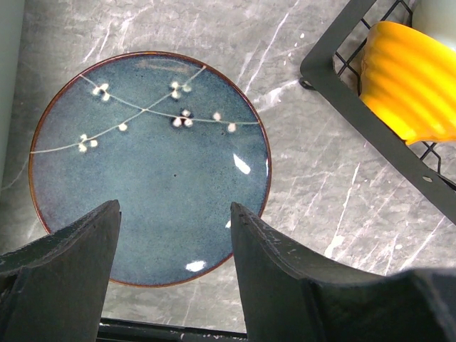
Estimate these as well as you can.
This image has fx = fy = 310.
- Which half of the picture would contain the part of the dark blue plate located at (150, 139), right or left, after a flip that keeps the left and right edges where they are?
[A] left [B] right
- A
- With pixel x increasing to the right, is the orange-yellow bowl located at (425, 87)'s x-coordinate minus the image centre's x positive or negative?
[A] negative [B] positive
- B
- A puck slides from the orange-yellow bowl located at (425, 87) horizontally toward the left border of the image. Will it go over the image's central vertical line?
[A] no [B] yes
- B
